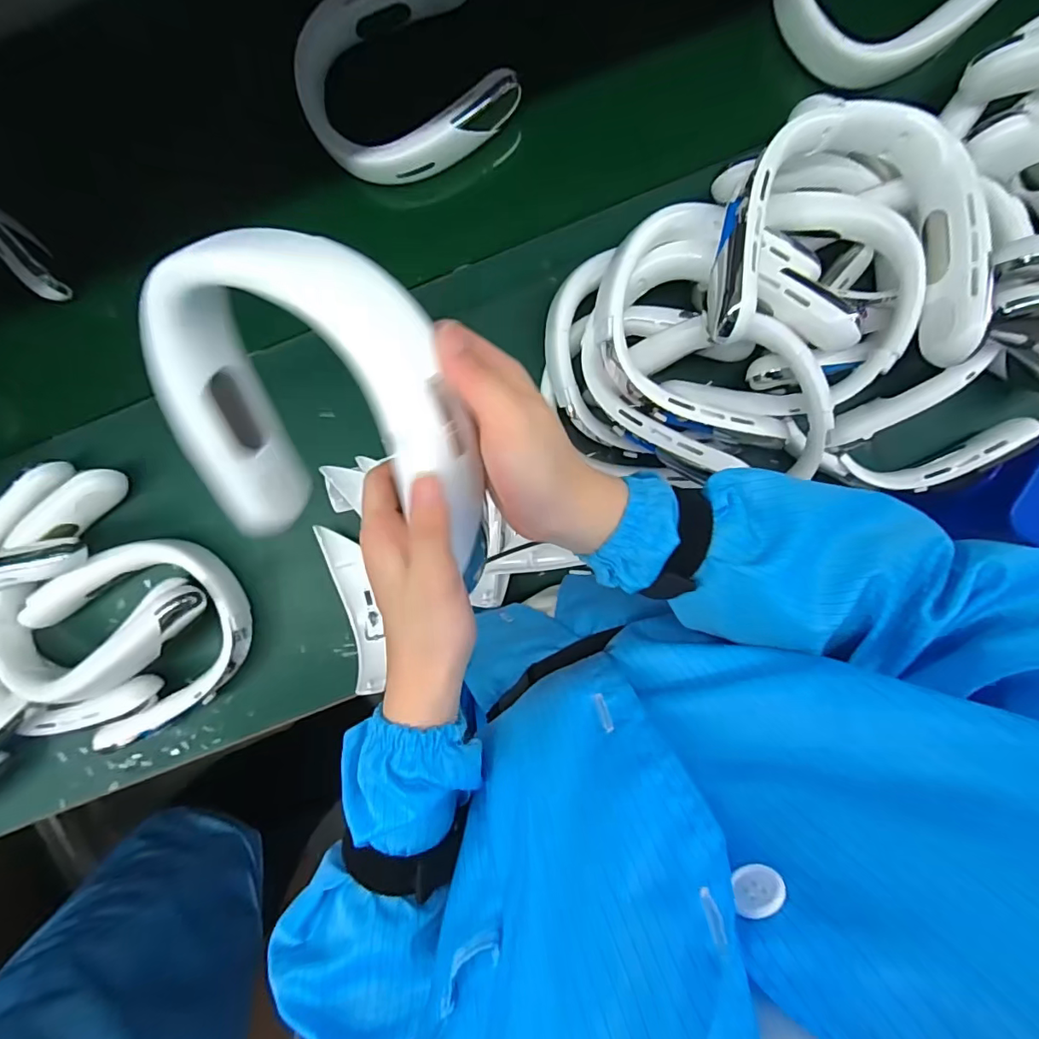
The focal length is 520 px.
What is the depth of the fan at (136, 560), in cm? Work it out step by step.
Opposite edges: (95, 740), (251, 647)
True span ≈ 19.3 cm
Span in the image = sqrt((251 - 95)^2 + (740 - 647)^2) = 182 px
Distance from the camera = focal length * true span / span in the image = 520 * 19.3 / 182 = 55.1 cm
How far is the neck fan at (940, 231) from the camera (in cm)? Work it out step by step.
Opposite edges: (715, 270), (991, 269)
True span ≈ 22.0 cm
Span in the image = sqrt((991 - 715)^2 + (270 - 269)^2) = 276 px
Distance from the camera = focal length * true span / span in the image = 520 * 22.0 / 276 = 41.4 cm
